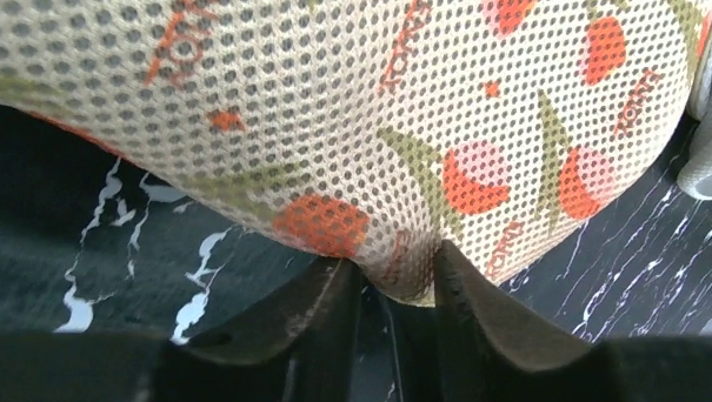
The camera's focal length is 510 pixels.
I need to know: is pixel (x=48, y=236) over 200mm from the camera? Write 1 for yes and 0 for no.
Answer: 0
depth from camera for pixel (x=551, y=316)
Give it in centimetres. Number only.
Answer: 33.4
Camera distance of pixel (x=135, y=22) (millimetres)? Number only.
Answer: 75
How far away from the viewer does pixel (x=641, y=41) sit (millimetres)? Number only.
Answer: 139
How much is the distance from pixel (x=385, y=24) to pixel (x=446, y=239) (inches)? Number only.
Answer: 2.5
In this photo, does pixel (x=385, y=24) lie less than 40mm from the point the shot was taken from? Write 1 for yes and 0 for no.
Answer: 0
